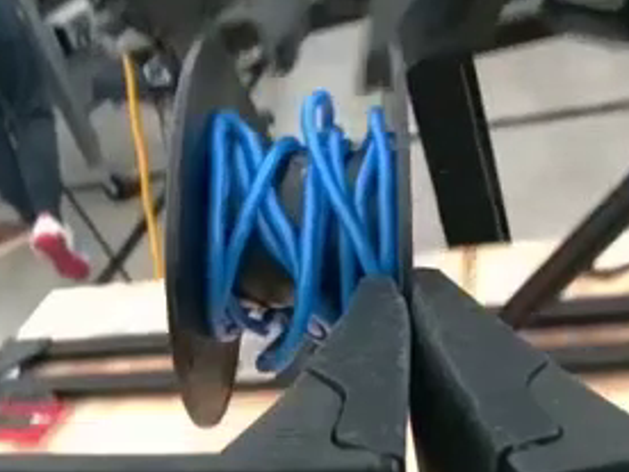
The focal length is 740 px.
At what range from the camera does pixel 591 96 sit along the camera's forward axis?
8.126 ft

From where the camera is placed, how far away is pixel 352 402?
67 mm

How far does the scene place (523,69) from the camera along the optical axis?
281.4cm

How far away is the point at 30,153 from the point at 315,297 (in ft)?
8.363

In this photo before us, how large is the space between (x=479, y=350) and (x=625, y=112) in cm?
249.8

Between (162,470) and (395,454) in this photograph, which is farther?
(395,454)

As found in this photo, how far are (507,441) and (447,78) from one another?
918 mm

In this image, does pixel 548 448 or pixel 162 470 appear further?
pixel 548 448

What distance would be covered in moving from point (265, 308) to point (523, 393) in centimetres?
7.1

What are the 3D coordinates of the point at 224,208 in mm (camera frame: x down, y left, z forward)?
(-5, 15, 126)

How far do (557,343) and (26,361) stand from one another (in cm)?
53.6

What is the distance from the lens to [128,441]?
67.0 cm

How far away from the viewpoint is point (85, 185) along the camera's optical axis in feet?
10.079

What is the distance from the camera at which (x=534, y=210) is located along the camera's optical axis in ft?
6.667

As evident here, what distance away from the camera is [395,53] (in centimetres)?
15.5

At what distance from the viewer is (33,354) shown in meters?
0.795

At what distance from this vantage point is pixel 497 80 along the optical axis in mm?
2788

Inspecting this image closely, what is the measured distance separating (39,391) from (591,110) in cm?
212.4

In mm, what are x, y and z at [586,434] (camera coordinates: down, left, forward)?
(16, -22, 61)

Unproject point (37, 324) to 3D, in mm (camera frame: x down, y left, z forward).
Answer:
(101, 317, 862)
